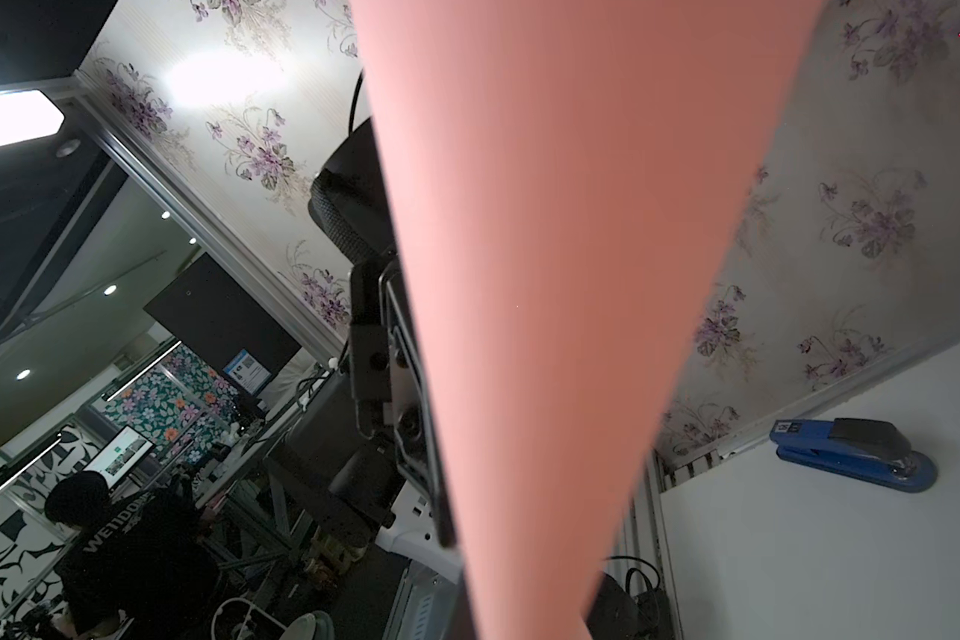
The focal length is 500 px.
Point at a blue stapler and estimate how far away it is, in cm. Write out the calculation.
Pixel: (858, 448)
Endpoints: (848, 476), (862, 419)
Apparent span = sqrt((862 - 848)^2 + (476 - 419)^2) = 59 px
Physical span ≈ 6.4 cm
Depth = focal length * physical span / apparent span = 500 * 6.4 / 59 = 54.2 cm
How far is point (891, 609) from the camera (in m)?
0.434
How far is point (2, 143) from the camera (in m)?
0.559
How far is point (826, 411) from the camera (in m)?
0.626
